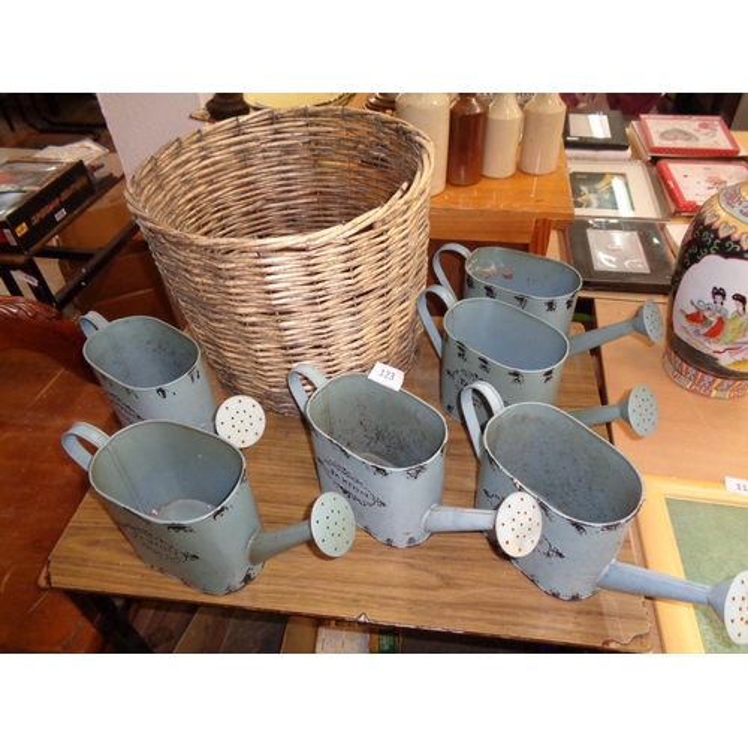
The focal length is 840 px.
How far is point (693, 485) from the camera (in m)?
1.09
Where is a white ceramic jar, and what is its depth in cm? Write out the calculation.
Location: (431, 126)
Edges: (418, 93), (443, 187)
Size in the image = √((443 - 418)² + (187 - 93)²) = 97 px
True size ≈ 15.6 cm
Distance from the camera = focal length · true size / size in the image = 840 · 15.6 / 97 = 135.1 cm
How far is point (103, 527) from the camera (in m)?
1.06
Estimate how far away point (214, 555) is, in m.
0.93
